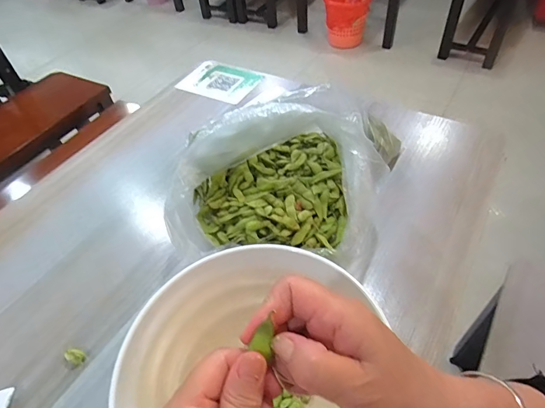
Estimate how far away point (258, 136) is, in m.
0.388
